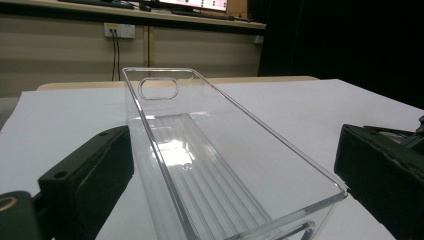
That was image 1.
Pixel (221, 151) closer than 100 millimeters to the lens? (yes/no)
No.
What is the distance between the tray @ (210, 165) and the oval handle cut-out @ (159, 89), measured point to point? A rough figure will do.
138 millimeters.
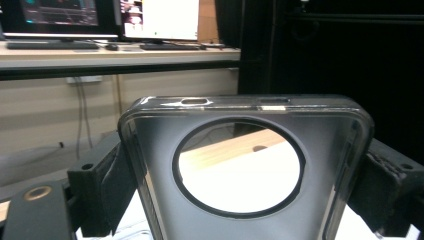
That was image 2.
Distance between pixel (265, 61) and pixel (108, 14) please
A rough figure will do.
1117 millimeters.
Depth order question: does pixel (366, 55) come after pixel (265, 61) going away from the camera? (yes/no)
No.
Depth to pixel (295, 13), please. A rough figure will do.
1353 millimeters.
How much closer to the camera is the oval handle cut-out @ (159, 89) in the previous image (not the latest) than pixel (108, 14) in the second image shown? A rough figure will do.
1152 millimeters.
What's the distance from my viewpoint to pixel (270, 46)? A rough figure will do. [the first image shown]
1461 millimeters.
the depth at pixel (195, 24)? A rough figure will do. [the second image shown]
1825 millimeters.
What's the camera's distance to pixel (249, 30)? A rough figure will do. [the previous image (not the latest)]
1344 millimeters.
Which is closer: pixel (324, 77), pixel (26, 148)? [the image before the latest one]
Pixel (26, 148).
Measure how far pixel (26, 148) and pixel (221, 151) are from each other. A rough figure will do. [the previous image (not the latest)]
214 millimeters.
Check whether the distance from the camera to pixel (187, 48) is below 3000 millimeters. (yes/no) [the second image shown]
Yes.
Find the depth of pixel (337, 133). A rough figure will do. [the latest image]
66 millimeters.
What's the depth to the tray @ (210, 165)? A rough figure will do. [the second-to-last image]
239 millimeters.
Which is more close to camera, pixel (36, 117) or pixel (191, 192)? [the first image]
Pixel (191, 192).
